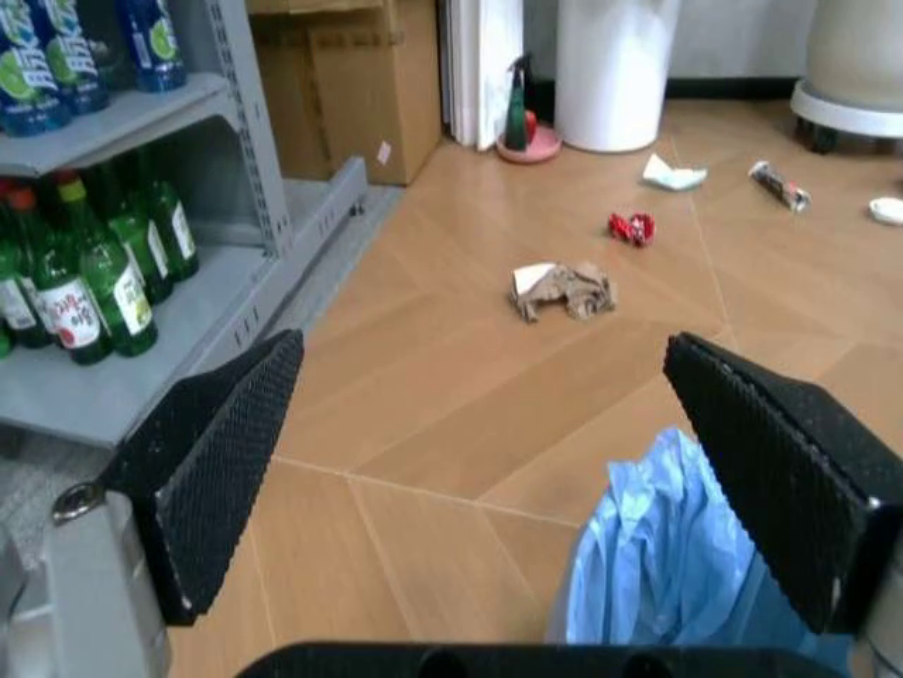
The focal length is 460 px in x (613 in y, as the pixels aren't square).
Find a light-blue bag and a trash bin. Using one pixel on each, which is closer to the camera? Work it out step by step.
Light-blue bag: at (666, 571), depth ~ 36.0 cm
Trash bin: at (615, 43), depth ~ 131.6 cm
Comparison: 36.0 < 131.6
Closer to the camera: light-blue bag
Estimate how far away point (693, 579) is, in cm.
35.0
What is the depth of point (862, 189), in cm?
114.3
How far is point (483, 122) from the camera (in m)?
1.483
